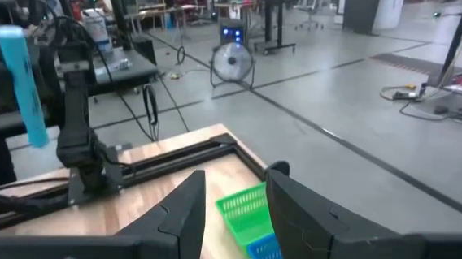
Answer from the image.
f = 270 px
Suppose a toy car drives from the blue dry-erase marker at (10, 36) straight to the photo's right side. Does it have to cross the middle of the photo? yes
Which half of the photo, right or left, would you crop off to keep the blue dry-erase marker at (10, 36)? right
